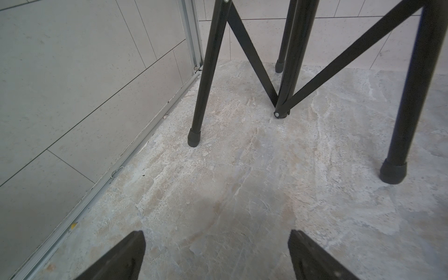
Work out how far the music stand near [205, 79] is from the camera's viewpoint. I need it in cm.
17.0
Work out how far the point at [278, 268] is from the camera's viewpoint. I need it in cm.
13.6
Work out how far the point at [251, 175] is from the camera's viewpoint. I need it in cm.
19.3
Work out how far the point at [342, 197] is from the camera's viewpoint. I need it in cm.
16.4
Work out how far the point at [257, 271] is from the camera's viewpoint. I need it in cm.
13.7
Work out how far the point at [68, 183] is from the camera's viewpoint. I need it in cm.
23.6
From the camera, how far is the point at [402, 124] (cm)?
13.5
